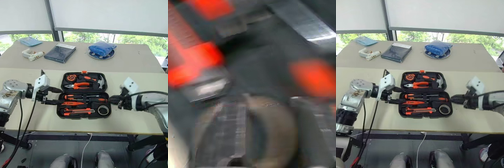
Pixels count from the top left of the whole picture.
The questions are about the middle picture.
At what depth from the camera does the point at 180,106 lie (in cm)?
15.3

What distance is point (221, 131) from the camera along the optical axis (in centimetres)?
7.5

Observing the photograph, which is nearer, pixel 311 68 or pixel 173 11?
pixel 311 68

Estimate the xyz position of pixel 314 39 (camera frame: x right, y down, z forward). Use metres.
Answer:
(0.039, -0.028, 0.160)

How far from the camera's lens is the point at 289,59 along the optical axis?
158mm

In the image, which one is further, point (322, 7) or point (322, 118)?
point (322, 7)

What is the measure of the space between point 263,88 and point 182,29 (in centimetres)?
7.5

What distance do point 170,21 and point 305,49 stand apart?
0.324ft

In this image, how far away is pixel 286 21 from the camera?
171 millimetres

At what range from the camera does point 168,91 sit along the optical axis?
159mm

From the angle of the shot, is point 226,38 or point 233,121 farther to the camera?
point 226,38

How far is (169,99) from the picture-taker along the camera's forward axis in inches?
6.16

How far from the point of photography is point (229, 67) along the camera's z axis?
0.532 ft

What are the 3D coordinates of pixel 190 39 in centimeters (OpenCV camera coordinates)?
(-4.2, -3.0, 17.5)

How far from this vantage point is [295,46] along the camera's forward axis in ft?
0.529

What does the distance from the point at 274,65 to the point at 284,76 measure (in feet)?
0.034

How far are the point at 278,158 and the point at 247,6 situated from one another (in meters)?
0.110
